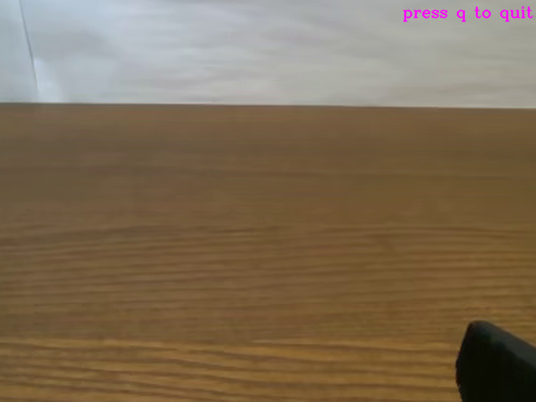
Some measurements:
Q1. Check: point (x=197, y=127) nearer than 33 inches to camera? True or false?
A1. True.

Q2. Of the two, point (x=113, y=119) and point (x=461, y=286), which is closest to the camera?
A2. Point (x=461, y=286).

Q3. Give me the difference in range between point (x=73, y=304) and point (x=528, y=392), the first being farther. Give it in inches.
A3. About 9.8 inches.

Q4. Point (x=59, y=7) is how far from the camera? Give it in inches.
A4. About 21.5 inches.

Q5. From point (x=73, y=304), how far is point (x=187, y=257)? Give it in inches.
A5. About 3.7 inches.

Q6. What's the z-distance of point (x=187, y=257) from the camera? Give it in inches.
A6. About 15.0 inches.

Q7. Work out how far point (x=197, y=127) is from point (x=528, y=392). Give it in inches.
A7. About 20.6 inches.

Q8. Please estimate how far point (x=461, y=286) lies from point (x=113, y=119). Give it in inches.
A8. About 16.7 inches.

